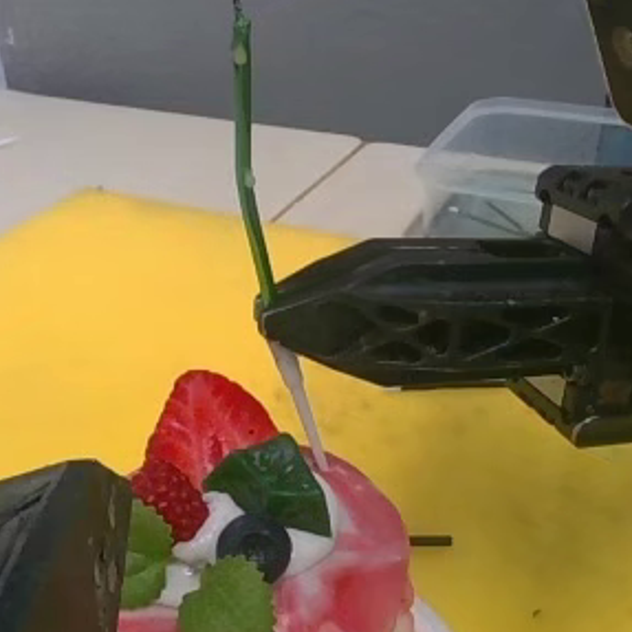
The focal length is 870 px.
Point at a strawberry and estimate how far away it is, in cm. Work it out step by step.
Pixel: (161, 485)
Edge pixels: (144, 465), (197, 527)
Size in the image = √((197 − 144)² + (527 − 465)²) = 82 px
True size ≈ 1.6 cm
Distance from the camera = focal length × true size / size in the image = 870 × 1.6 / 82 = 17.0 cm
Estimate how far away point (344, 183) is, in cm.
59.9
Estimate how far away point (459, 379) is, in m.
0.19
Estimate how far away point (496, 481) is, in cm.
30.6
